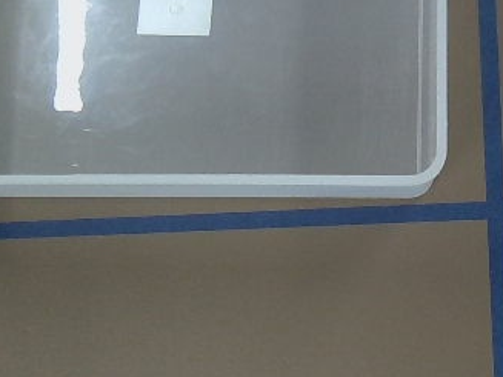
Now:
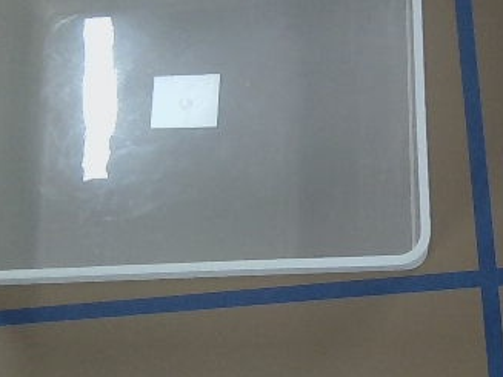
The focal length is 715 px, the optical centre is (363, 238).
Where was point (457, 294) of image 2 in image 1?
[463, 226]
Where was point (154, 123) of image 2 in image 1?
[141, 29]
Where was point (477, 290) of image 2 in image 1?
[484, 222]
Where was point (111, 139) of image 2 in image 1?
[93, 44]
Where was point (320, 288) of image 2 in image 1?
[317, 214]
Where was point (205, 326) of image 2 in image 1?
[192, 250]
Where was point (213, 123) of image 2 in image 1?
[204, 32]
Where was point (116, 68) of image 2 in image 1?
out of view
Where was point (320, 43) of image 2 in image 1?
out of view
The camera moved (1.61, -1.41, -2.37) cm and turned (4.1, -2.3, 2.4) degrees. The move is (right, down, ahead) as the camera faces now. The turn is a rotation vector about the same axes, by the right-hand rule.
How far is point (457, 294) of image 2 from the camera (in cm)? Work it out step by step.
In image 1: (463, 226)
Lens distortion: small
With the camera's turn undone = (463, 226) rotated by (-4.1, 2.3, -2.4) degrees = (493, 272)
Shift in x = 493 - 457 = 36 px
Pixels from centre = 493 - 363 = 130 px
Depth = (focal length · move right - pixels from centre · move ahead) / shift = (715 · 1.61 - 130 · (-2.37)) / 36 = (1151.15 - (-308.1)) / 36 = 1459.25 / 36 = 40.5 cm
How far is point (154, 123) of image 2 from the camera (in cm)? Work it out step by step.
In image 1: (141, 29)
Lens distortion: small
With the camera's turn undone = (141, 29) rotated by (-4.1, 2.3, -2.4) degrees = (168, 94)
Shift in y = 94 - 123 = -29 px
Pixels from centre = 94 - 238 = -144 px
Depth = (focal length · move down - pixels from centre · move ahead) / shift = (715 · (-1.41) - (-144) · (-2.37)) / (-29) = (-1008.15 - 341.28) / (-29) = -1349.43 / (-29) = 46.5 cm
